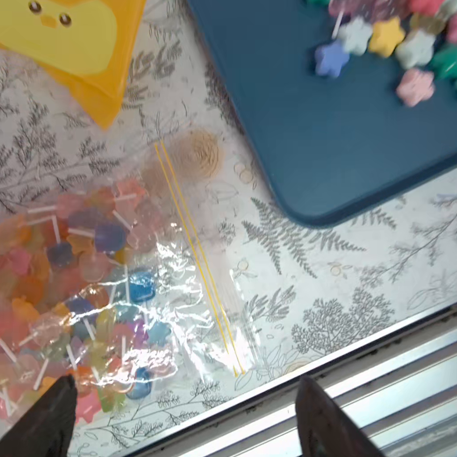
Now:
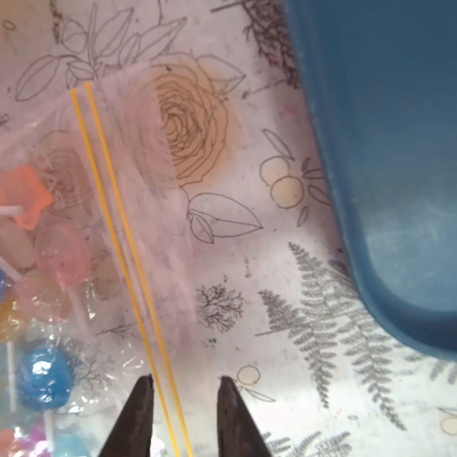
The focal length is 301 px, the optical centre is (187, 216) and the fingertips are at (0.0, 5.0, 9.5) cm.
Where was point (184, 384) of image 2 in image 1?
[213, 276]
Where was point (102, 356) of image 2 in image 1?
[170, 270]
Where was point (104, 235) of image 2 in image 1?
[168, 206]
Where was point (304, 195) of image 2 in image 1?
[253, 176]
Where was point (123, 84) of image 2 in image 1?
[172, 140]
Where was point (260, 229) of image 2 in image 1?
[237, 193]
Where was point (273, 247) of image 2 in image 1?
[244, 200]
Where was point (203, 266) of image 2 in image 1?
[215, 214]
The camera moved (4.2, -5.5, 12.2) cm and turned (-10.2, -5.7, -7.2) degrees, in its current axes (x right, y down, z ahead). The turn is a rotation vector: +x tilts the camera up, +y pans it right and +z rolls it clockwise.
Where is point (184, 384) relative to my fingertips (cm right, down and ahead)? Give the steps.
Match in image 1: (213, 276)
Lens distortion: small
Without the rotation = (213, 276) rotated by (10.2, 5.7, 7.2) degrees = (238, 227)
Disparity in y = 227 − 384 = -157 px
Pixels from centre = 227 − 216 = 11 px
Depth = (focal length × move down − pixels from centre × move ahead) ÷ disparity = (301 × (-5.5) − 11 × 12.2) ÷ (-157) = (-1655.5 − 134.2) ÷ (-157) = -1789.7 ÷ (-157) = 11.4 cm
Right of the camera ≈ -0.1 cm
Down from the camera ≈ 5.9 cm
Offset = (right, down, depth) − fingertips = (-0.1, 5.9, 11.4) − (0.0, 5.0, 9.5) = (-0.1, 0.9, 1.9) cm
Between the fingers? maybe
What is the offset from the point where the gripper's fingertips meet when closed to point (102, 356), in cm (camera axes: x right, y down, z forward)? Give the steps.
Match in image 1: (170, 270)
Lens distortion: small
Without the rotation = (170, 270) rotated by (10.2, 5.7, 7.2) degrees = (197, 215)
Disparity in y = 215 − 356 = -141 px
Pixels from centre = 215 − 216 = -1 px
Depth = (focal length × move down − pixels from centre × move ahead) ÷ disparity = (301 × (-5.5) − (-1) × 12.2) ÷ (-141) = (-1655.5 − (-12.2)) ÷ (-141) = -1643.3 ÷ (-141) = 11.7 cm
Right of the camera ≈ -3.3 cm
Down from the camera ≈ 5.1 cm
Offset = (right, down, depth) − fingertips = (-3.3, 5.1, 11.7) − (0.0, 5.0, 9.5) = (-3.3, 0.1, 2.2) cm
Between the fingers? no
